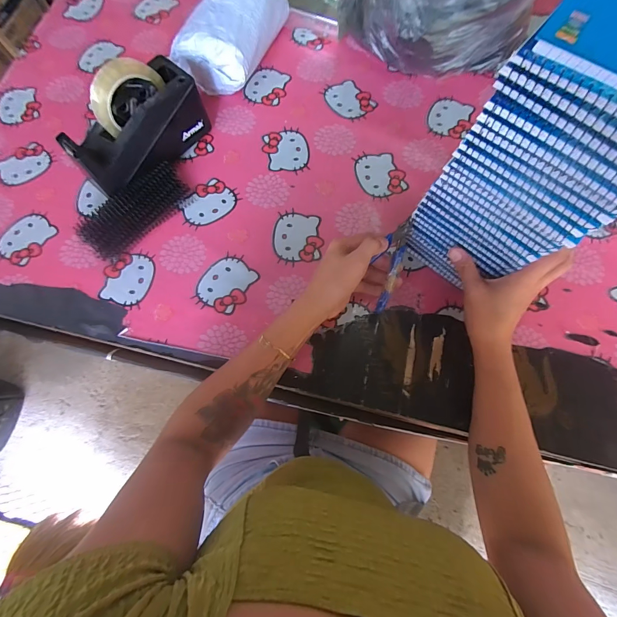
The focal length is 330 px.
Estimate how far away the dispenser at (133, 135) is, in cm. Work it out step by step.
Edges: (81, 167), (185, 71)
Actual span ≈ 20.4 cm
Span in the image = √((185 - 81)² + (167 - 71)²) = 142 px
Distance = focal length · actual span / span in the image = 330 · 20.4 / 142 = 47.4 cm
